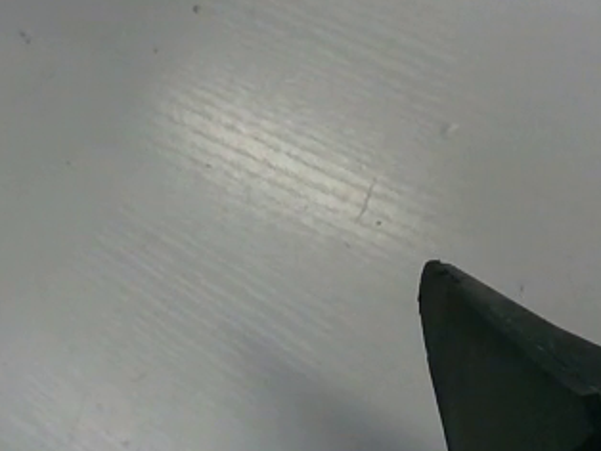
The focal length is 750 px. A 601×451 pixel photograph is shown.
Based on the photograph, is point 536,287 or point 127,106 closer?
point 536,287

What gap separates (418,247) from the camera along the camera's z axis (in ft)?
0.868

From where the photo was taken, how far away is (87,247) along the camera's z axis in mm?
291

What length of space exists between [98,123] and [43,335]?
8.7cm

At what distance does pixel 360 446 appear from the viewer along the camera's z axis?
0.263 m

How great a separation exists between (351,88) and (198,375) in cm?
11.9

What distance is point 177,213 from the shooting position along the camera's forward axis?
284 mm

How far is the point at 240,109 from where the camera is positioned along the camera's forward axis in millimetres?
282

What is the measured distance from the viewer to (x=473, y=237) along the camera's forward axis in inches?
10.28

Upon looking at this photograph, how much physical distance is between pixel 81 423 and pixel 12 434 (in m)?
0.031

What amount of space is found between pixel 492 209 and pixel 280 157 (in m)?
0.077

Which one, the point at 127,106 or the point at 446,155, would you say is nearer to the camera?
the point at 446,155

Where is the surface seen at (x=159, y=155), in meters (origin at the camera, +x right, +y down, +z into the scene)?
(-0.055, -0.027, 0.287)

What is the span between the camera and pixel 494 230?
0.260 meters

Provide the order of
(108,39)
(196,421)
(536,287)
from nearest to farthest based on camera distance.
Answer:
(536,287), (196,421), (108,39)

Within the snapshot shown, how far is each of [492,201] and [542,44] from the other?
0.057 meters

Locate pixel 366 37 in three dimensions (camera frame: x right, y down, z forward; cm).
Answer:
(2.4, -6.9, 27.4)

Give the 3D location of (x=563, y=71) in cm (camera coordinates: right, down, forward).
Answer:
(8.8, -5.2, 25.9)

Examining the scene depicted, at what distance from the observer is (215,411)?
27.5 centimetres

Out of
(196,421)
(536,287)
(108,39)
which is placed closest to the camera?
(536,287)

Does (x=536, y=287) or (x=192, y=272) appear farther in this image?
(x=192, y=272)

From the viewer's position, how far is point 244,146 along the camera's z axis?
0.920ft
